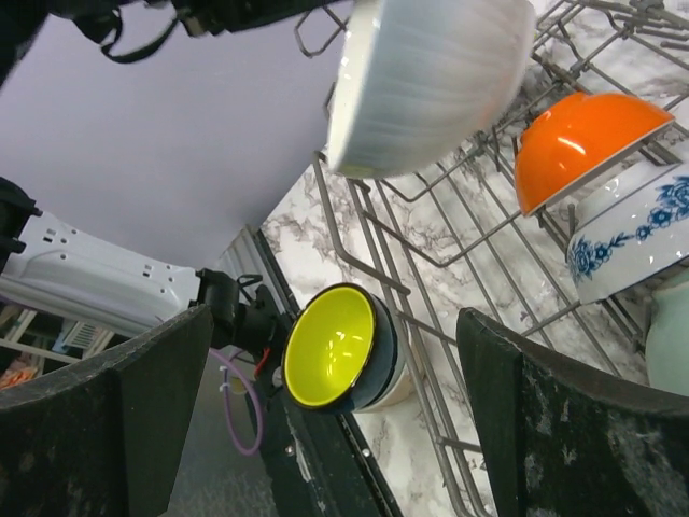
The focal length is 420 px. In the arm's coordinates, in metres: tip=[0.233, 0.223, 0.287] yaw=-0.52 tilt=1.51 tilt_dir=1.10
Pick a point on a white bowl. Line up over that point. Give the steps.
White bowl: pixel (632, 234)
Spot straight below the gripper: (576, 445)
Offset right in the picture ≈ 0.094 m
Offset up in the picture ≈ 0.076 m
Picture right, in the arm's axes = (cos(yaw), sin(yaw)) = (cos(-0.52), sin(-0.52)) = (0.868, -0.497)
Picture up, in the arm's axes = (-sin(yaw), cos(yaw)) = (0.497, 0.868)
Move = offset right × picture right + offset up × picture up = 0.094 × (0.868, -0.497) + 0.076 × (0.497, 0.868) = (0.119, 0.019) m
Target = tip + move = (0.233, 0.223) + (0.119, 0.019) = (0.352, 0.242) m
Distance to move = √(0.119² + 0.019²) = 0.121 m
Lined up before the move (within 0.02 m)? 0.121 ≥ 0.02, so no
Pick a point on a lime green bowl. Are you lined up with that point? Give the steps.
Lime green bowl: pixel (328, 349)
Spot straight below the gripper: (576, 445)
Offset right in the picture ≈ -0.192 m
Offset up in the picture ≈ 0.111 m
Picture right, in the arm's axes = (cos(yaw), sin(yaw)) = (cos(-0.52), sin(-0.52)) = (0.868, -0.497)
Picture up, in the arm's axes = (-sin(yaw), cos(yaw)) = (0.497, 0.868)
Move = offset right × picture right + offset up × picture up = -0.192 × (0.868, -0.497) + 0.111 × (0.497, 0.868) = (-0.111, 0.192) m
Target = tip + move = (0.233, 0.223) + (-0.111, 0.192) = (0.122, 0.415) m
Distance to move = √((-0.111)² + 0.192²) = 0.222 m
Lined up (within 0.02 m)? 0.222 ≥ 0.02, so no
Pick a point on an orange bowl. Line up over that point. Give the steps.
Orange bowl: pixel (575, 140)
Spot straight below the gripper: (576, 445)
Offset right in the picture ≈ 0.089 m
Offset up in the picture ≈ 0.160 m
Picture right, in the arm's axes = (cos(yaw), sin(yaw)) = (cos(-0.52), sin(-0.52)) = (0.868, -0.497)
Picture up, in the arm's axes = (-sin(yaw), cos(yaw)) = (0.497, 0.868)
Move = offset right × picture right + offset up × picture up = 0.089 × (0.868, -0.497) + 0.160 × (0.497, 0.868) = (0.157, 0.095) m
Target = tip + move = (0.233, 0.223) + (0.157, 0.095) = (0.390, 0.318) m
Distance to move = √(0.157² + 0.095²) = 0.184 m
Lined up before the move (within 0.02 m)? 0.184 ≥ 0.02, so no
